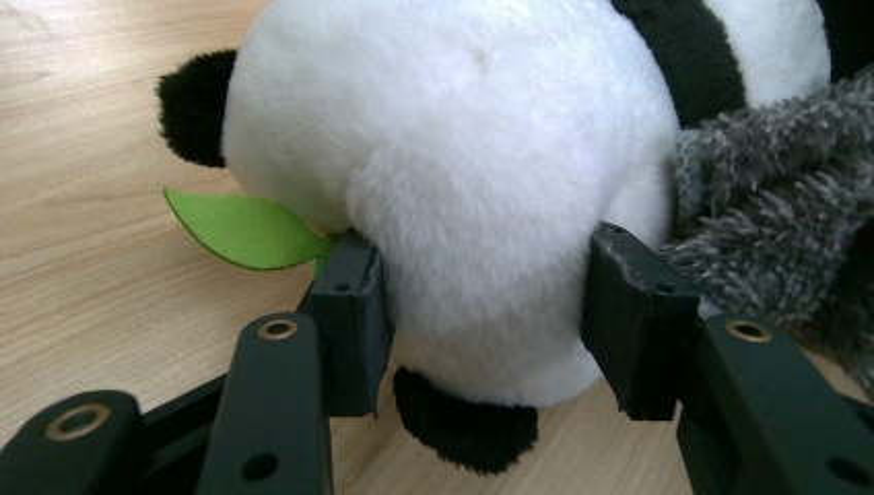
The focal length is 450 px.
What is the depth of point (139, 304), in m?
0.139
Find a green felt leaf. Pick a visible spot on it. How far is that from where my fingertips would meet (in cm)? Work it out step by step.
Where the fingertips would meet: pixel (477, 255), depth ~ 11.2 cm
Green felt leaf: pixel (244, 225), depth ~ 10.0 cm
Ahead = object depth - fingertip depth = 10.0 - 11.2 = -1.2 cm
Right of the fingertips ~ -5.3 cm
Down from the fingertips ~ -0.7 cm
Straight-line distance = sqrt(ahead**2 + right**2 + down**2) = sqrt((-1.2)**2 + (-5.3)**2 + (-0.7)**2) = 5.5 cm
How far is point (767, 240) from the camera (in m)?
0.109
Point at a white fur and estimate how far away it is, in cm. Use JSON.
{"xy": [456, 126], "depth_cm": 8.0}
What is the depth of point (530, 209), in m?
0.081
